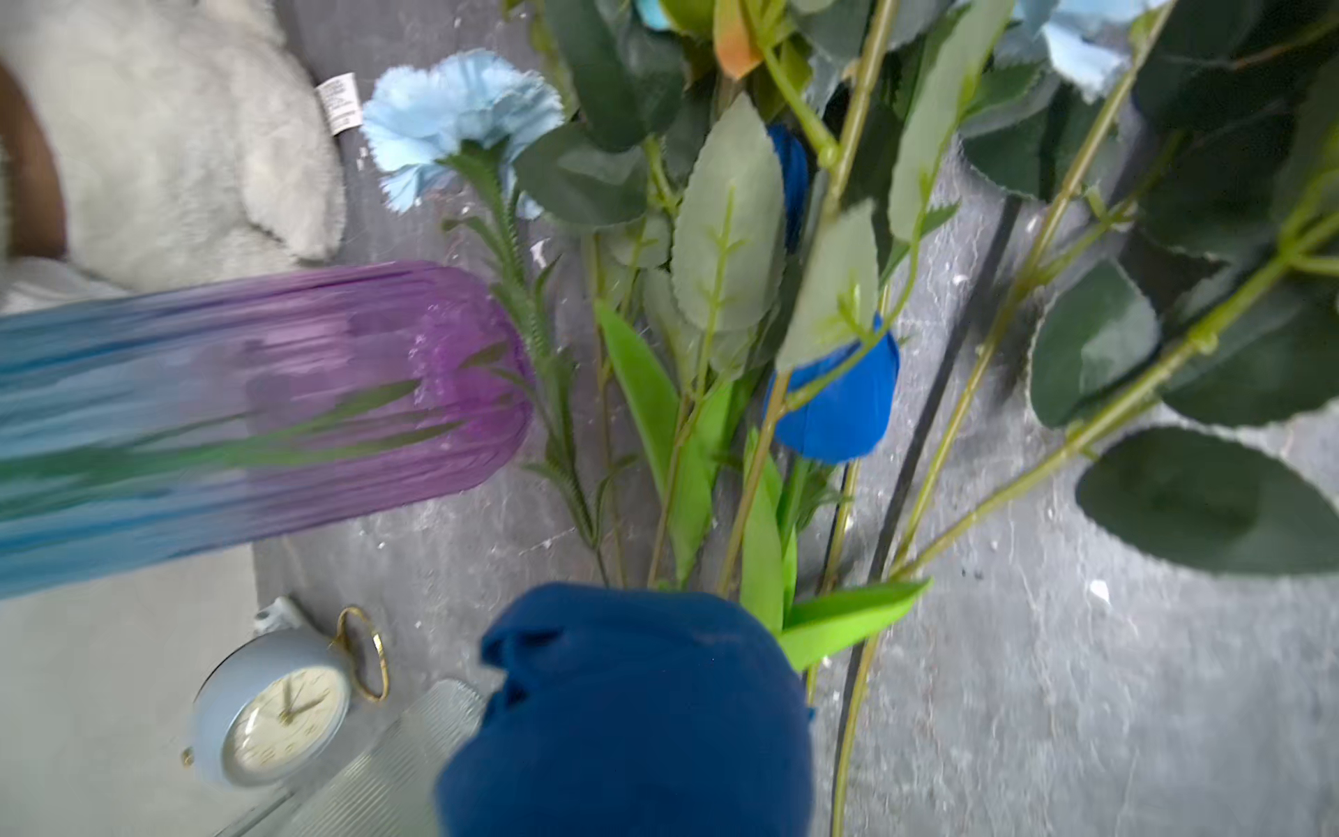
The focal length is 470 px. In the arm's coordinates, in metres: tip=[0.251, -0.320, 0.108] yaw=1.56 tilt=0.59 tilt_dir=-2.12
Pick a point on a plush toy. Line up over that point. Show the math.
Plush toy: at (192, 187)
Spot straight below the gripper: (757, 551)
Error right in the picture ≈ -0.281 m
Error up in the picture ≈ 0.124 m
Picture right, in the arm's axes = (cos(yaw), sin(yaw)) = (cos(1.56), sin(1.56)) = (0.011, 1.000)
Picture up, in the arm's axes = (-sin(yaw), cos(yaw)) = (-1.000, 0.011)
Move = error right × picture right + error up × picture up = -0.281 × (0.011, 1.000) + 0.124 × (-1.000, 0.011) = (-0.127, -0.280) m
Goal = tip + move = (0.251, -0.320) + (-0.127, -0.280) = (0.124, -0.600) m
Distance to move = √((-0.127)² + (-0.280)²) = 0.307 m
Lined up before the move (within 0.02 m)? 0.307 ≥ 0.02, so no
